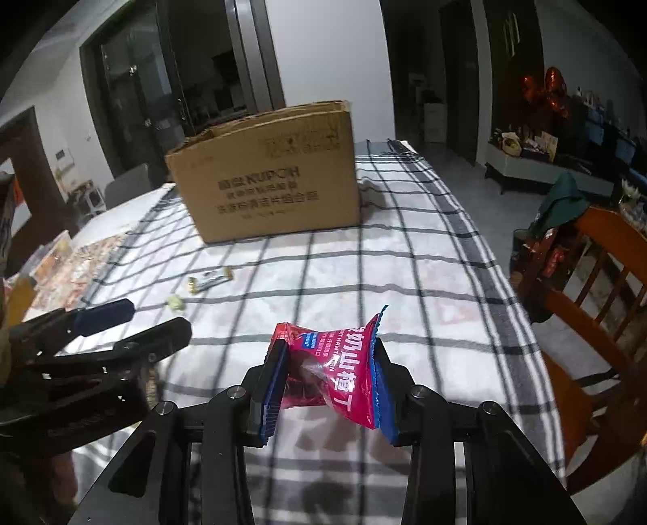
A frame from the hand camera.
The distance between the lens and the surface at [410, 234] is 0.291 m.
Subtracting the depth of the surface at [283, 346] from that of the surface at [506, 209] gives 1.442 m.
From the surface at [283, 346] to the surface at [410, 234] it is 0.235 m.
Between the surface at [323, 357] and the surface at [246, 237], the object deeper in the scene is the surface at [246, 237].
The distance from the camera to the surface at [474, 147] is 2.103 m.
The depth of the surface at [152, 246] is 0.388 m.
